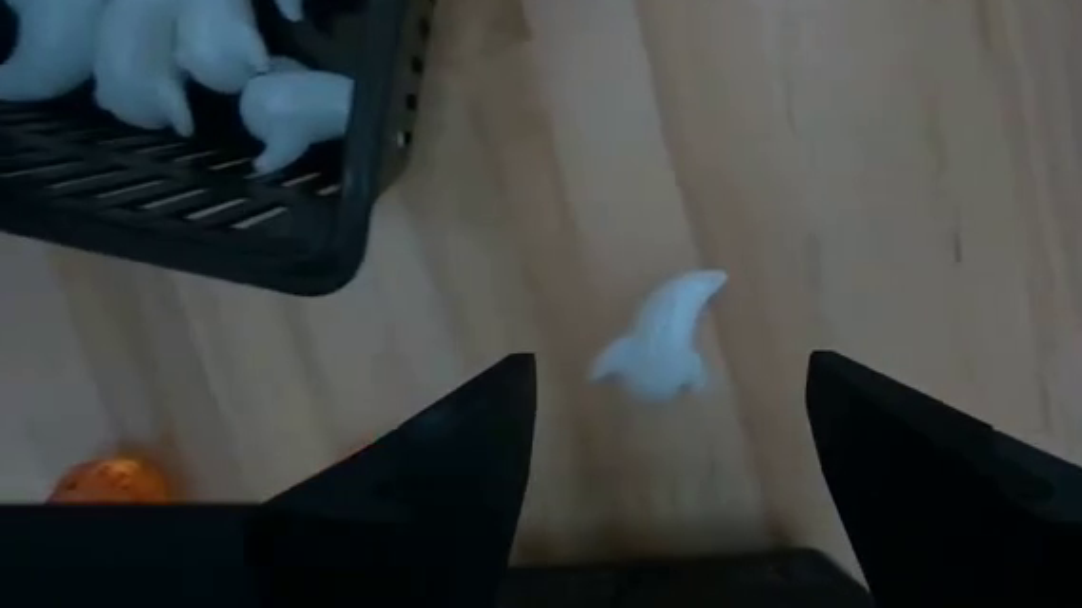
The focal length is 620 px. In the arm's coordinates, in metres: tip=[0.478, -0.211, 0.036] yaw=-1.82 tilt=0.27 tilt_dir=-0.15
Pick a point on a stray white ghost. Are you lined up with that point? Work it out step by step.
Stray white ghost: at (662, 339)
Where the gripper would land: (665, 342)
Gap right in the image ≈ 0.000 m
Gap up in the image ≈ 0.001 m
Image right, in the arm's axes = (cos(yaw), sin(yaw)) = (cos(-1.82), sin(-1.82)) = (-0.247, -0.969)
Image up, in the arm's axes = (-sin(yaw), cos(yaw)) = (0.969, -0.247)
Move = gap right × image right + gap up × image up = 0.000 × (-0.247, -0.969) + 0.001 × (0.969, -0.247) = (0.001, 0.000) m
New position = tip + move = (0.478, -0.211) + (0.001, 0.000) = (0.479, -0.211) m
Length of the move = √(0.001² + 0.000²) = 0.001 m
Lined up (within 0.02 m)? 0.001 < 0.02, so yes
